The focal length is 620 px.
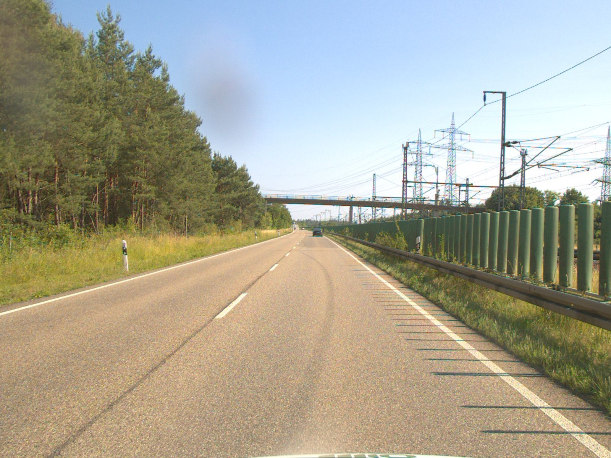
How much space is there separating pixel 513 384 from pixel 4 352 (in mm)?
5957

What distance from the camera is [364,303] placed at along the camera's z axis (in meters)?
12.8

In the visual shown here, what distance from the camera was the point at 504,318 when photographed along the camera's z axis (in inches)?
378

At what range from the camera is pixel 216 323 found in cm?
992

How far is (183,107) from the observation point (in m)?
46.0

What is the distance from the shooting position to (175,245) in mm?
34866

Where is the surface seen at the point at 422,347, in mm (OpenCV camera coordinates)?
(1526, 1480, 7992)

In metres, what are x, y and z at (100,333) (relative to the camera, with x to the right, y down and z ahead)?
(-2.96, 1.44, 9.10)

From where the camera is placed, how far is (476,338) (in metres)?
8.81

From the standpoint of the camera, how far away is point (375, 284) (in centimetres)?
1724

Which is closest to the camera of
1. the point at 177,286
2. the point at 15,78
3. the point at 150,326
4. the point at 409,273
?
the point at 150,326

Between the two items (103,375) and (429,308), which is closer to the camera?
(103,375)

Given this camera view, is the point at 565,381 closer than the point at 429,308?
Yes

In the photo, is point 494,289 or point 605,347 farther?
point 494,289

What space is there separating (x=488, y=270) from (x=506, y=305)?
2.31 metres

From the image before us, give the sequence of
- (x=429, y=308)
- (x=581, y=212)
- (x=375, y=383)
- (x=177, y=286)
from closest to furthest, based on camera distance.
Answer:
(x=375, y=383), (x=581, y=212), (x=429, y=308), (x=177, y=286)

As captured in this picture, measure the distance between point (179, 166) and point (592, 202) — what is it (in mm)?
34655

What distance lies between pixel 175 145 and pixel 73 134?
52.8 ft

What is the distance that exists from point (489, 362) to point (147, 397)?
3887mm

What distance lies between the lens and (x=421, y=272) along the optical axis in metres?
19.5

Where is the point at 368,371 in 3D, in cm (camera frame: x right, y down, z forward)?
(69, 147, 665)

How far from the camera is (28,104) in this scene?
66.2 ft

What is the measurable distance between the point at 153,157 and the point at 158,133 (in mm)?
2054
